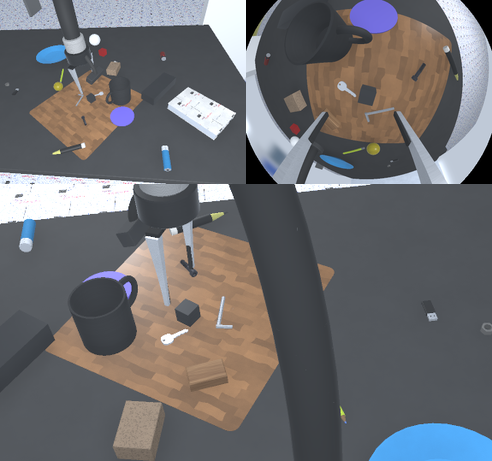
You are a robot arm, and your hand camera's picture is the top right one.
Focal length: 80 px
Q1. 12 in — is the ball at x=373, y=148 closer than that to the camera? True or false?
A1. true

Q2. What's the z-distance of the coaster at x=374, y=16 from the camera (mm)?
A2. around 100 mm

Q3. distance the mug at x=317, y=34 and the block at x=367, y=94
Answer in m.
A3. around 0.156 m

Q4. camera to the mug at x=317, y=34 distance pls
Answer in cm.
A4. around 10.7 cm

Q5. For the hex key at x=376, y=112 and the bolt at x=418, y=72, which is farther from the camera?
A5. the hex key

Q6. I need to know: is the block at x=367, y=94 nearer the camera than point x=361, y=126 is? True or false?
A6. true

